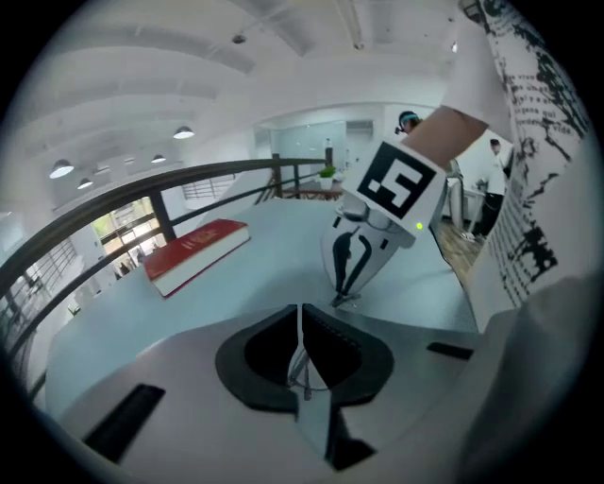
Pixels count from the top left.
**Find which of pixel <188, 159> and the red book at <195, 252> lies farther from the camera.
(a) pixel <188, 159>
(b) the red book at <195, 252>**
a

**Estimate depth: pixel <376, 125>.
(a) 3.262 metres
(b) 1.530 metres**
a

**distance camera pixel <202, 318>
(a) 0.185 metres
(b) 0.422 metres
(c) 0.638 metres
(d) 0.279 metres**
a

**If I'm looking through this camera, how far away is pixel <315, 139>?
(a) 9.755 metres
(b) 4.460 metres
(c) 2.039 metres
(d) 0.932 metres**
b

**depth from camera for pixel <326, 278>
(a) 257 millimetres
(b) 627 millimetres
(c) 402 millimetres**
a

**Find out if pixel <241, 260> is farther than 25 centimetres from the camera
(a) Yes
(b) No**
a

